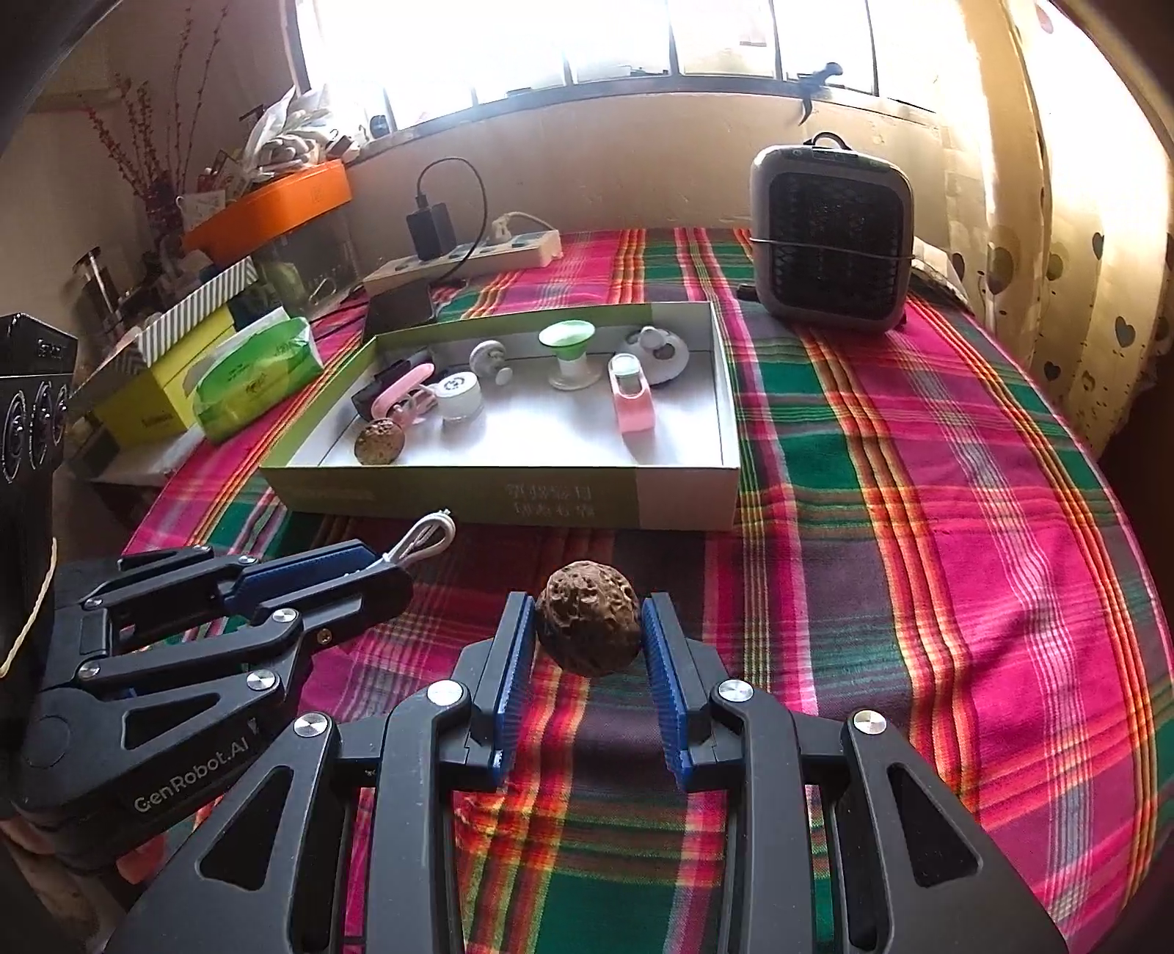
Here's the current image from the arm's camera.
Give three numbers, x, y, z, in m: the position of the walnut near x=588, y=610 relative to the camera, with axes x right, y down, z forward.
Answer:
(0.001, 0.029, 0.108)
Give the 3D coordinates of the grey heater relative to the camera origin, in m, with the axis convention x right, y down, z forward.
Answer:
(0.160, -0.182, 0.221)
